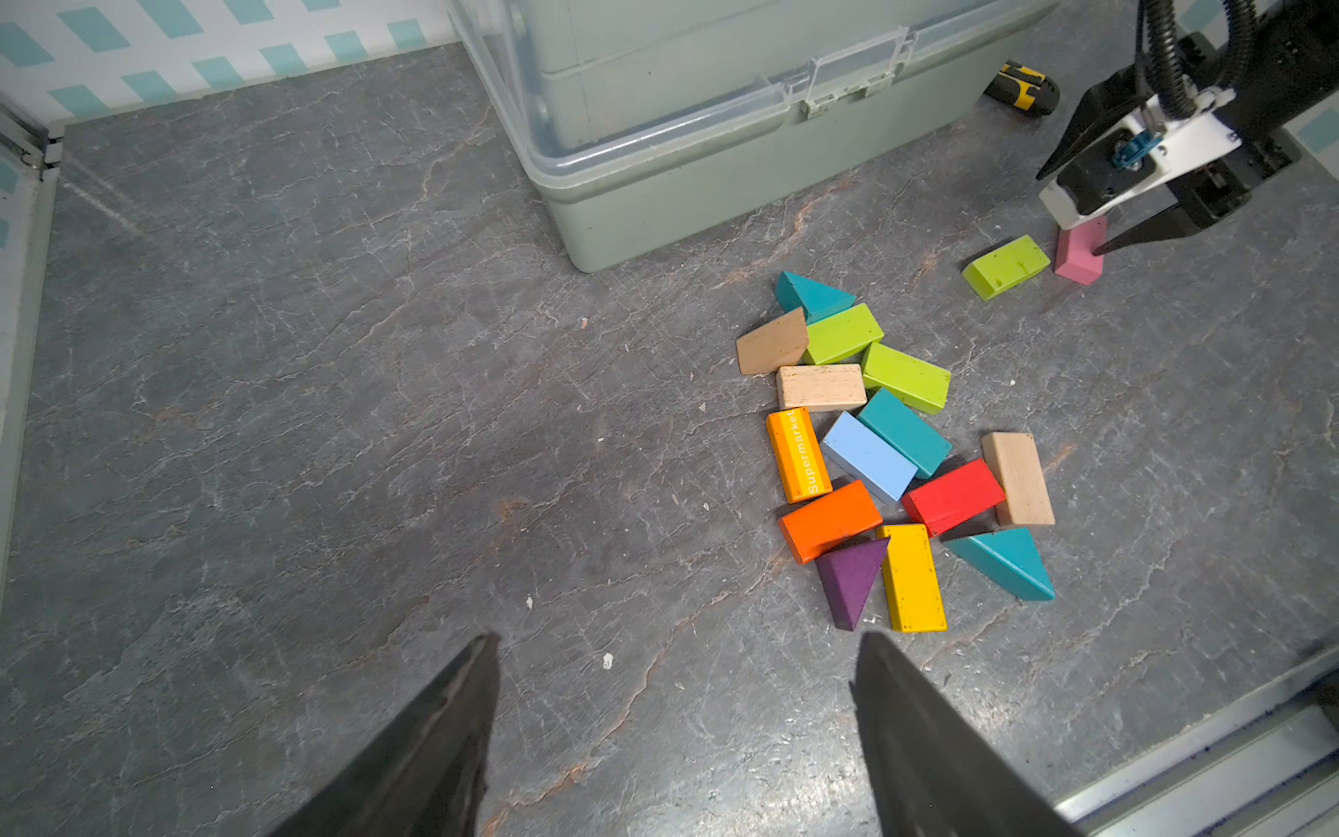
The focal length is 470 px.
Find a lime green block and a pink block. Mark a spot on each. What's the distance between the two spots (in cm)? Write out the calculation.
Lime green block: pixel (1015, 263), depth ≈ 37.7 cm
Pink block: pixel (1076, 263), depth ≈ 37.9 cm
Offset across the image ≈ 5.1 cm
Depth offset = 37.9 − 37.7 = 0.2 cm
Distance = √(offset across the image² + depth offset²) = √(5.1² + 0.2²) = 5.1 cm
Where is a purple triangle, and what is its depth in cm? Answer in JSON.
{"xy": [848, 568], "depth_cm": 27.9}
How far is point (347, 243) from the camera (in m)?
0.386
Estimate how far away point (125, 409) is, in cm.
33.2
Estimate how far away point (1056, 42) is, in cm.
50.0
